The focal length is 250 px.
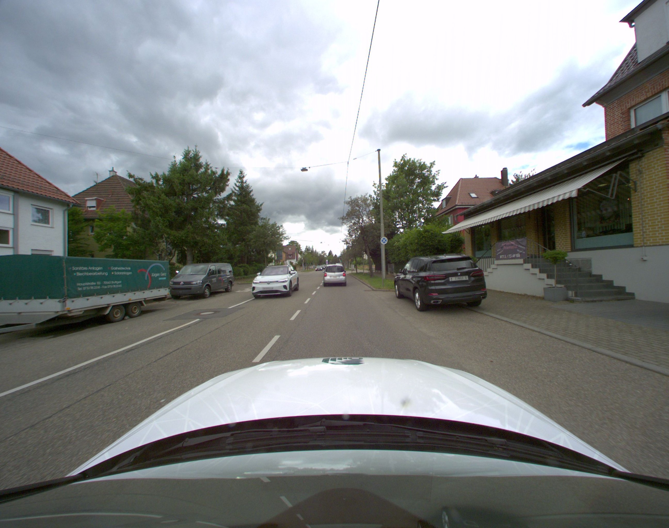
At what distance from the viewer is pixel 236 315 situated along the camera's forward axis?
8301mm

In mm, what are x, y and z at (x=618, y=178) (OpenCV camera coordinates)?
(8011, -2382, 7180)

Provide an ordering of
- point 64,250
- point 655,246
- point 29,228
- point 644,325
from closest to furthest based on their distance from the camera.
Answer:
point 644,325, point 655,246, point 29,228, point 64,250

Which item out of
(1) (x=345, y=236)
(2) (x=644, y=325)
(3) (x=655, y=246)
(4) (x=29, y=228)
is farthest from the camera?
(1) (x=345, y=236)

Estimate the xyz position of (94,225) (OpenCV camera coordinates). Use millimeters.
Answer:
(-24456, -3682, 25042)

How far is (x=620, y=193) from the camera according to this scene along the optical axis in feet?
28.1

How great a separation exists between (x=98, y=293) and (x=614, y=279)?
1560 cm

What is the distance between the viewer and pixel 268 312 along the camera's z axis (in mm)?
8547

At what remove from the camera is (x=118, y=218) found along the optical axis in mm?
22455

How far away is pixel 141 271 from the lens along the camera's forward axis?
9049 millimetres

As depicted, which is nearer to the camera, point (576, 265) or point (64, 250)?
point (576, 265)

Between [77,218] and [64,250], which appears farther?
[77,218]

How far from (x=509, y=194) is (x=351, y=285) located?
11093 mm

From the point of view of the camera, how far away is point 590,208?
1028 cm

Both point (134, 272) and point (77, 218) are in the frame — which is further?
point (77, 218)

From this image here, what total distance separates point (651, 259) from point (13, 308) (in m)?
16.9

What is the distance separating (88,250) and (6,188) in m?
13.0

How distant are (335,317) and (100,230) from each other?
24.6 metres

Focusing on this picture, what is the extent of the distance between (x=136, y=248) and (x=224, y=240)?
7.44 meters

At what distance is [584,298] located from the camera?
7232mm

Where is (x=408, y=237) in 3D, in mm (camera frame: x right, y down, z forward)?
(5500, -2004, 19838)

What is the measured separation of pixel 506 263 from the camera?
10.5m

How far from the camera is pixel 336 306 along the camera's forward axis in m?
9.31
